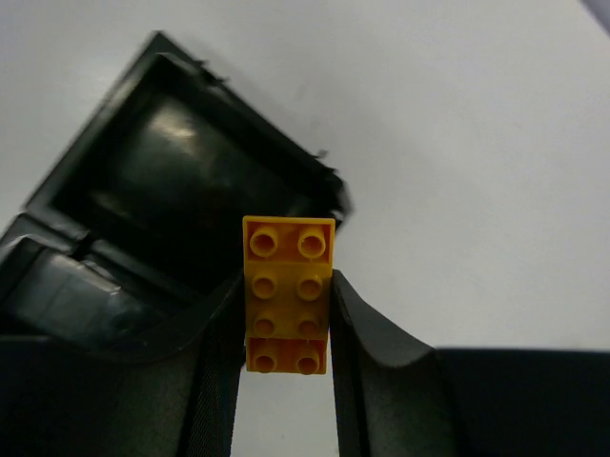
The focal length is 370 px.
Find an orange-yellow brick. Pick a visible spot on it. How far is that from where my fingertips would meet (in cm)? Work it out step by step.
Where the fingertips would meet: at (288, 275), depth ~ 14.9 cm
Orange-yellow brick: at (287, 249), depth ~ 13.3 cm
Ahead = object depth - fingertip depth = 13.3 - 14.9 = -1.6 cm
Right of the fingertips ~ 0.0 cm
Down from the fingertips ~ -1.1 cm
Straight-line distance = sqrt(ahead**2 + right**2 + down**2) = sqrt((-1.6)**2 + 0.0**2 + (-1.1)**2) = 1.9 cm
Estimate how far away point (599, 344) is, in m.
0.490
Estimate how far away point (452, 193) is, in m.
0.371
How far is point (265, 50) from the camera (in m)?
0.291
